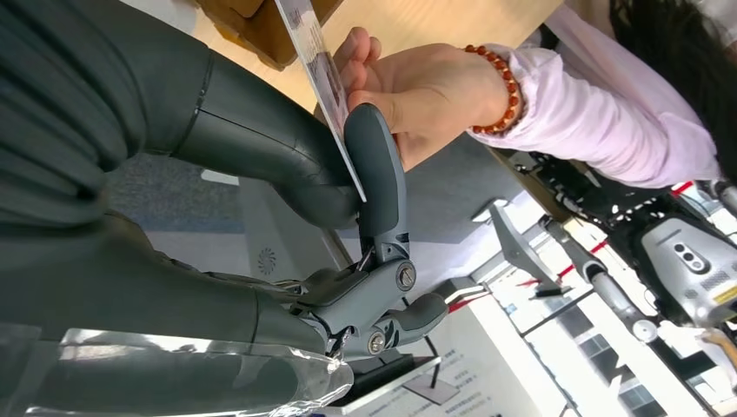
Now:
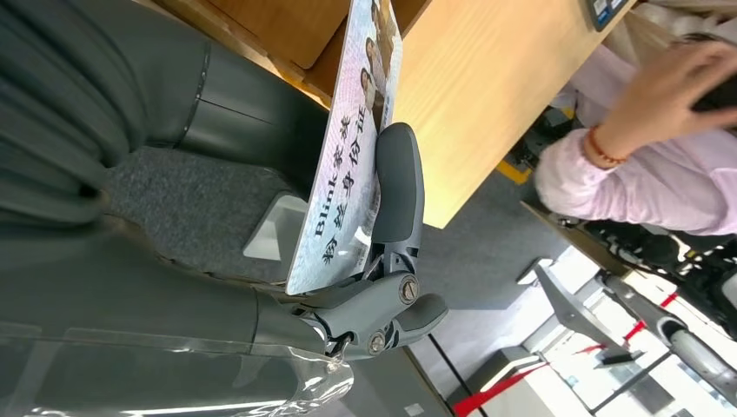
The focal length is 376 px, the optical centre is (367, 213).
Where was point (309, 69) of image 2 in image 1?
[250, 18]
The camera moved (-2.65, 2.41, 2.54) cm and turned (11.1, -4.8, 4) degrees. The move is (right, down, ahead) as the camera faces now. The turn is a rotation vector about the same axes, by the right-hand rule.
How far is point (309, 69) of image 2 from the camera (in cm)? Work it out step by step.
Match in image 1: (250, 18)
Lens distortion: small
Corrected for the turn = (250, 18) rotated by (-11.1, 4.8, -4) degrees = (281, 113)
Disparity in y = 113 - 69 = 44 px
Pixels from centre = 113 - 213 = -100 px
Depth = (focal length * move down - pixels from centre * move ahead) / disparity = (376 * 2.41 - (-100) * 2.54) / 44 = (906.16 - (-254)) / 44 = 1160.16 / 44 = 26.4 cm
